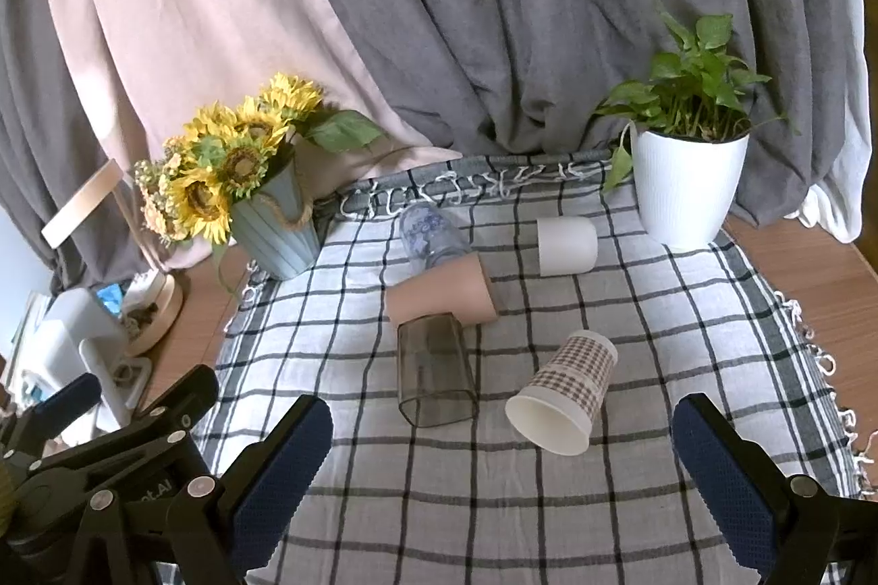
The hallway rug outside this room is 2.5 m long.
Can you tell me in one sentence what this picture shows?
Several cups lie on their sides on a checked cloth, with a vase of sunflowers, a potted plant and curtains behind them and black gripper parts in the foreground.

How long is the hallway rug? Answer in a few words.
2.5 m long

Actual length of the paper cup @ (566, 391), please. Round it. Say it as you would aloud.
Ten centimetres.

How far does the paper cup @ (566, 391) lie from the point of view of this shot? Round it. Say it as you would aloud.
Thirty centimetres.

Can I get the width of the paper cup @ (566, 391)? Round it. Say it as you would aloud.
Six centimetres.

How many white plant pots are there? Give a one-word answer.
One

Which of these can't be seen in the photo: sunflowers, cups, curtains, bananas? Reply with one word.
Bananas

